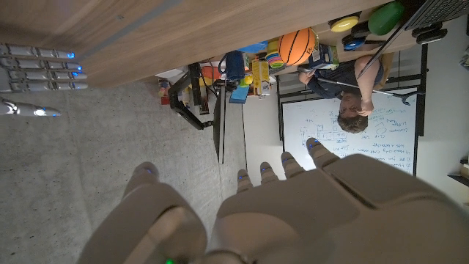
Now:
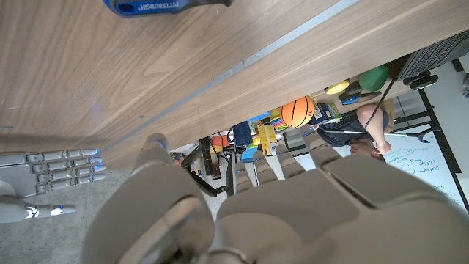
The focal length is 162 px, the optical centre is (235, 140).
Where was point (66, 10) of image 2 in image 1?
out of view
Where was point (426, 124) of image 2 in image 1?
[414, 87]
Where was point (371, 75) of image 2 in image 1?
[383, 14]
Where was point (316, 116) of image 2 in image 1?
[314, 58]
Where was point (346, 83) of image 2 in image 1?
[355, 20]
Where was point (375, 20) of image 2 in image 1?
out of view
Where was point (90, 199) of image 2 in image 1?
[72, 115]
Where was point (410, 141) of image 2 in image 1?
[393, 102]
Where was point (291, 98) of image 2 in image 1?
[293, 27]
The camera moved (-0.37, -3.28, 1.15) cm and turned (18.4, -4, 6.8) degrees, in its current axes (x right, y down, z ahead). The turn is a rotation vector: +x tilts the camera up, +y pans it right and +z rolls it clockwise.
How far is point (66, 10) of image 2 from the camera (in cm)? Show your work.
Match in image 1: out of view, so can't triangulate
Estimated depth ≈ 15.3 cm
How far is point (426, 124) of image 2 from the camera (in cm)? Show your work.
Match in image 1: (414, 87)
Lens distortion: small, but non-square pixels can throw off triangulation
Estimated depth ≈ 139.9 cm
